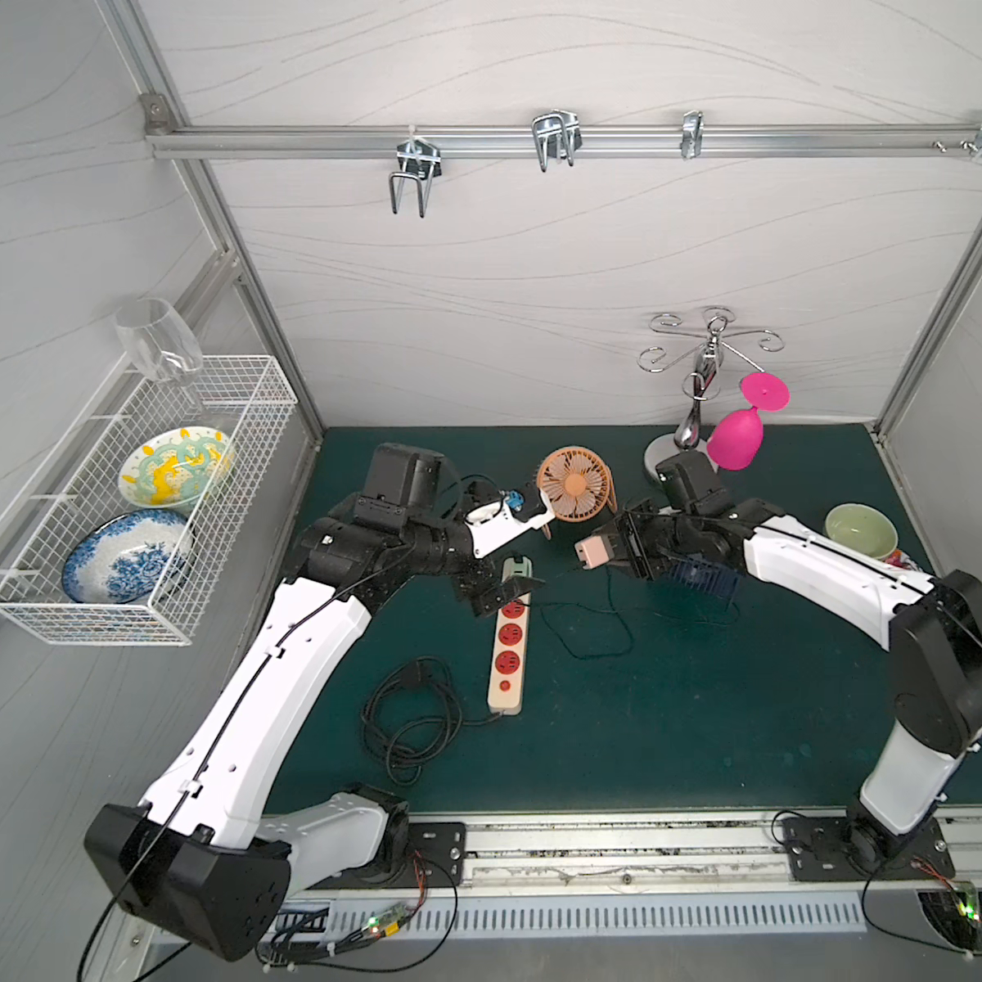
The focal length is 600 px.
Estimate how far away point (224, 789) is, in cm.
39.4
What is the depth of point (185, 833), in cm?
37.8
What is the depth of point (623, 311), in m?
1.058
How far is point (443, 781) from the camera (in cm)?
81.0
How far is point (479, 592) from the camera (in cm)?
63.9
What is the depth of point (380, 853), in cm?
64.7
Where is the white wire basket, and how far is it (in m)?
(132, 528), 0.641 m
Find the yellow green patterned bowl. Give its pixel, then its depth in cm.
(178, 469), 72.5 cm
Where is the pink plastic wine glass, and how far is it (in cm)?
(736, 439), 99.9 cm
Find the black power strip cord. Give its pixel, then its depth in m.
(432, 717), 0.840 m
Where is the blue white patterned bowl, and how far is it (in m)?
(129, 556), 0.645 m
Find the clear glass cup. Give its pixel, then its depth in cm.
(148, 326), 64.7 cm
